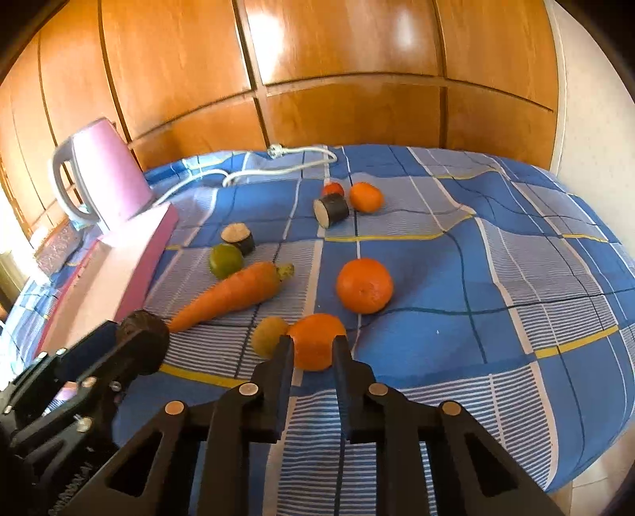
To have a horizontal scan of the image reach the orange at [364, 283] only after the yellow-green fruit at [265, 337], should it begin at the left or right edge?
left
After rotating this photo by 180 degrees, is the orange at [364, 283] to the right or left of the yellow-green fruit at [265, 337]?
left
